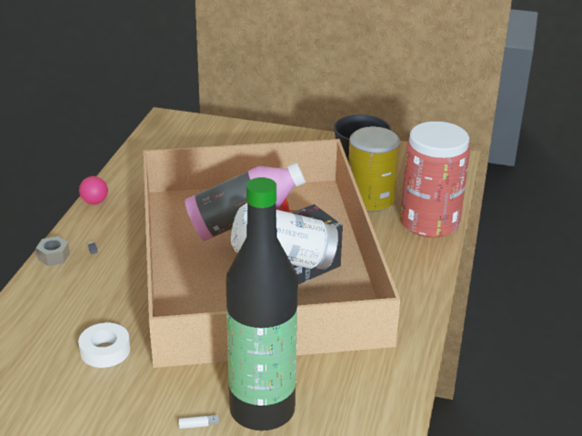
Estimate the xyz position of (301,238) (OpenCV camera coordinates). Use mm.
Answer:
(13, 25, 1201)

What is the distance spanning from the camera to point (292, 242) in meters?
1.20

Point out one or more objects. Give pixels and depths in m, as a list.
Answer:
- nut (53,251): 1.331 m
- can (375,165): 1.412 m

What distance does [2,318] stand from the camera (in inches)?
48.89

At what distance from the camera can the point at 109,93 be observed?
3.62 meters

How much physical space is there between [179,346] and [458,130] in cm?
50.9

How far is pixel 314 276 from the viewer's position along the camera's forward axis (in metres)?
1.31

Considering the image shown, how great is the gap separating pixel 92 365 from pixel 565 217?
209.5 cm

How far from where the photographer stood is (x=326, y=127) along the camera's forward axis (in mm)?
1984

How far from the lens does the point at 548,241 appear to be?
2.85 m

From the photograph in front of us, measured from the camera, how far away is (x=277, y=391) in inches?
41.66

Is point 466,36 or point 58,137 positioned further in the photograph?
point 58,137

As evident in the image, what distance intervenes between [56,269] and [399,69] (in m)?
0.84

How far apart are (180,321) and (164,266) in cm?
21.1

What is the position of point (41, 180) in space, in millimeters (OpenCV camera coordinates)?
(-798, -121, 3093)

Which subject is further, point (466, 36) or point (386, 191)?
point (466, 36)

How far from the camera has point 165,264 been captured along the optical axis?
1338mm

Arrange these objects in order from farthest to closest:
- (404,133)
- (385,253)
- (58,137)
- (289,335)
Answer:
(58,137) > (404,133) > (385,253) > (289,335)
